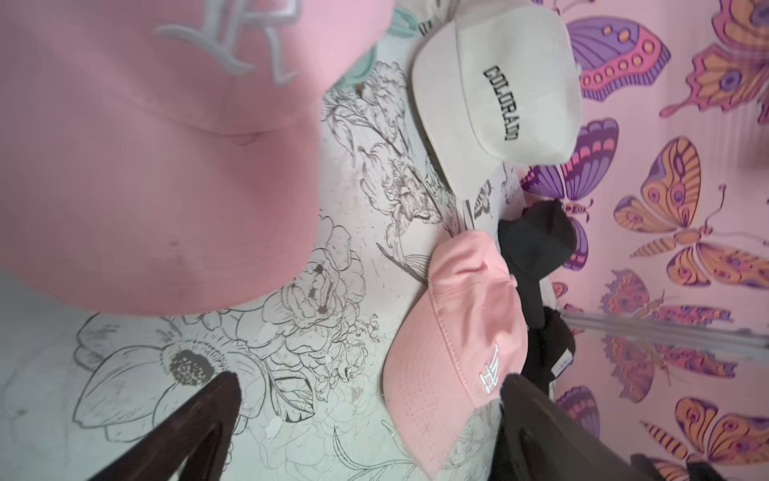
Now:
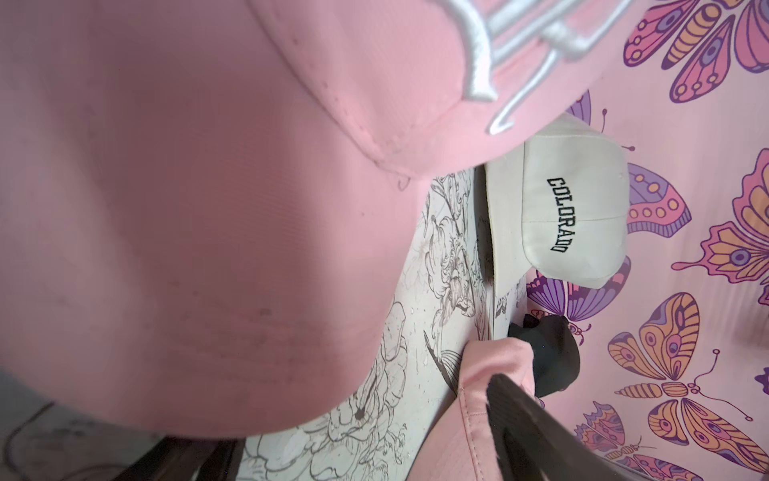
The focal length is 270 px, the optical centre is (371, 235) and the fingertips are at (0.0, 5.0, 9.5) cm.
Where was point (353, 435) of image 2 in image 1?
[321, 324]
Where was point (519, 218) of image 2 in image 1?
[466, 120]
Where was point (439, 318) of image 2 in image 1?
[394, 230]
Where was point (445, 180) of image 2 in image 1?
[366, 110]
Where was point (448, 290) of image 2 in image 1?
[399, 205]
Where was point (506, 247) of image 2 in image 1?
[454, 153]
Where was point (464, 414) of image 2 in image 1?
[432, 299]
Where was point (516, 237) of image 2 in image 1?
[468, 139]
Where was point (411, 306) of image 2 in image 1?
[355, 226]
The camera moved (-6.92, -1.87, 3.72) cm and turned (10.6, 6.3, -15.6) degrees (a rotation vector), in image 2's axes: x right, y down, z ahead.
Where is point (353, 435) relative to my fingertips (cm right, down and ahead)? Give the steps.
In image 1: (321, 324)
Lens distortion: small
Without the rotation = (321, 324) rotated by (-10.6, -6.3, 15.6) degrees = (252, 364)
Parallax in x = 252 - 353 = -101 px
Pixels from centre = 252 - 371 = -119 px
Depth = (focal length × move right - pixels from centre × move ahead) / parallax = (270 × (-6.92) - (-119) × 3.72) / (-101) = (-1868.4 - (-442.68)) / (-101) = -1425.72 / (-101) = 14.1 cm
Right of the camera ≈ -1.0 cm
Down from the camera ≈ 9.8 cm
From the fingertips = (right, down, depth) - fingertips = (-1.0, 9.8, 14.1) - (0.0, 5.0, 9.5) = (-1.0, 4.8, 4.6) cm
Between the fingers? no
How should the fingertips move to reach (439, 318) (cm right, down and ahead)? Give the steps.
In image 1: (394, 230)
Lens distortion: small
Without the rotation = (394, 230) rotated by (-10.6, -6.3, 15.6) degrees = (358, 282)
Parallax in x = 358 - 439 = -81 px
Pixels from centre = 358 - 371 = -13 px
Depth = (focal length × move right - pixels from centre × move ahead) / parallax = (270 × (-6.92) - (-13) × 3.72) / (-81) = (-1868.4 - (-48.36)) / (-81) = -1820.04 / (-81) = 22.5 cm
Right of the camera ≈ 5.7 cm
Down from the camera ≈ 6.5 cm
From the fingertips = (right, down, depth) - fingertips = (5.7, 6.5, 22.5) - (0.0, 5.0, 9.5) = (5.7, 1.5, 13.0) cm
Between the fingers? no
